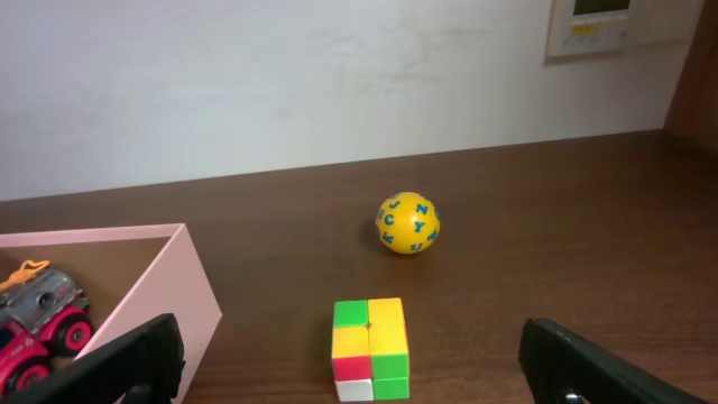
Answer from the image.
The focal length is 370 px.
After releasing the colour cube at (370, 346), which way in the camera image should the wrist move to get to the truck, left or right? Left
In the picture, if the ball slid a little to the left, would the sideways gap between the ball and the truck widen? No
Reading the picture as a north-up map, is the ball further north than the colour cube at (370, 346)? Yes
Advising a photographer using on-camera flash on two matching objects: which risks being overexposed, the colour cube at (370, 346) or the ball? The colour cube
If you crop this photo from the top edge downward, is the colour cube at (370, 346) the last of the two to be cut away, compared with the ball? Yes
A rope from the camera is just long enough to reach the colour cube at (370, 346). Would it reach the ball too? No
